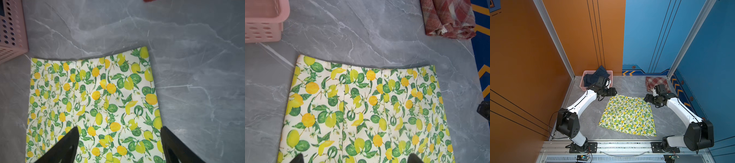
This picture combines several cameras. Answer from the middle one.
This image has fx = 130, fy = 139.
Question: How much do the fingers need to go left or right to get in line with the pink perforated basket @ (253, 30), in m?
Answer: left by 0.13

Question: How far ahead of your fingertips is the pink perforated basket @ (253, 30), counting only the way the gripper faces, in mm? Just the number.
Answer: 129

